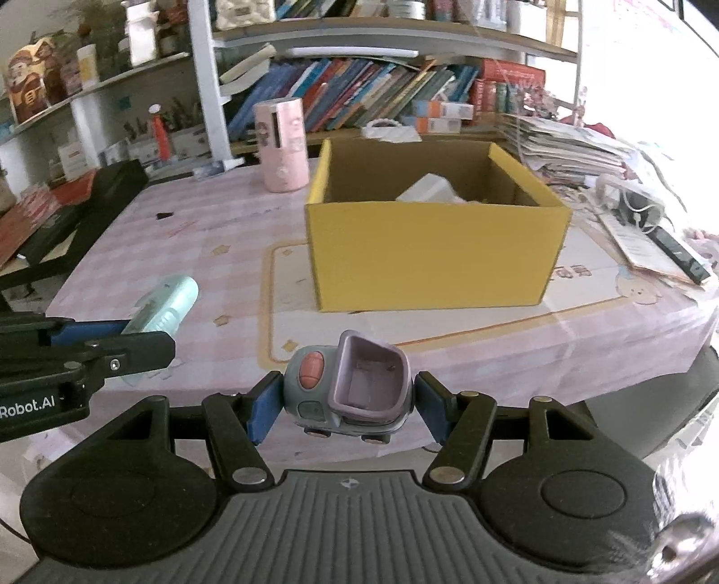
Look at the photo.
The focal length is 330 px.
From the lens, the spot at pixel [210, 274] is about 39.7cm away.
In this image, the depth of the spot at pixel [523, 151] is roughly 58.1cm.
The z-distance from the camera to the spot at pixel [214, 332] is 32.0cm.
